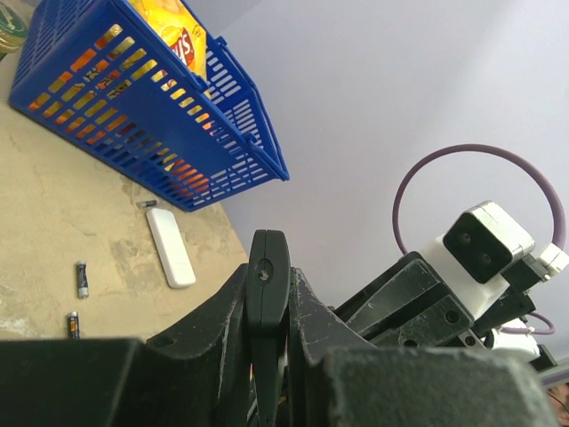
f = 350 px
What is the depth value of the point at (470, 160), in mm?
The point at (470, 160) sits about 717 mm away.
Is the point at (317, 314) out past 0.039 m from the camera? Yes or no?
yes
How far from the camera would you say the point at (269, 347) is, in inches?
The depth is 4.1 in.
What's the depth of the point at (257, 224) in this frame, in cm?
Roughly 84.5 cm.
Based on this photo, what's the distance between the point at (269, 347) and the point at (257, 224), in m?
Close to 0.745 m.
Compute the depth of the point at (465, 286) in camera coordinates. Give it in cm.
About 23.3 cm.
